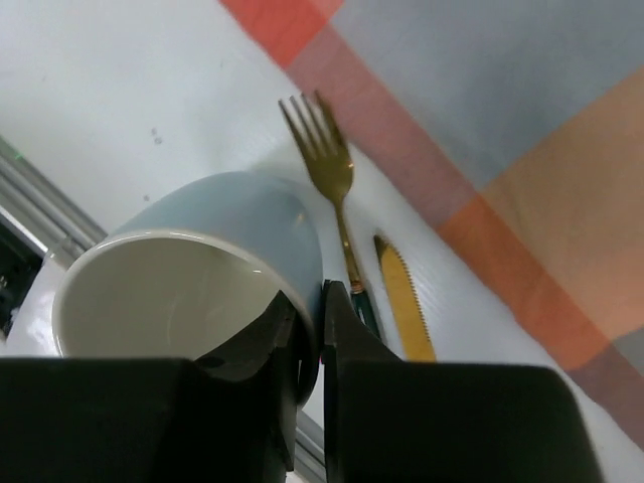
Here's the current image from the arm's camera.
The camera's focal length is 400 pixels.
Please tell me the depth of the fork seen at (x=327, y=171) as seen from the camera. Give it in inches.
8.0 inches.
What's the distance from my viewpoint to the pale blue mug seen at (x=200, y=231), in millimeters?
107 millimeters.
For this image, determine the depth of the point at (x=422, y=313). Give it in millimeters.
220 millimeters.
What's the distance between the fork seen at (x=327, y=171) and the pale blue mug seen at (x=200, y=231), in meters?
0.107 meters.
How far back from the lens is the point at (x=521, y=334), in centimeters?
20.9 centimeters.
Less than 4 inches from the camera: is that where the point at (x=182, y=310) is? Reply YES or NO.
NO.
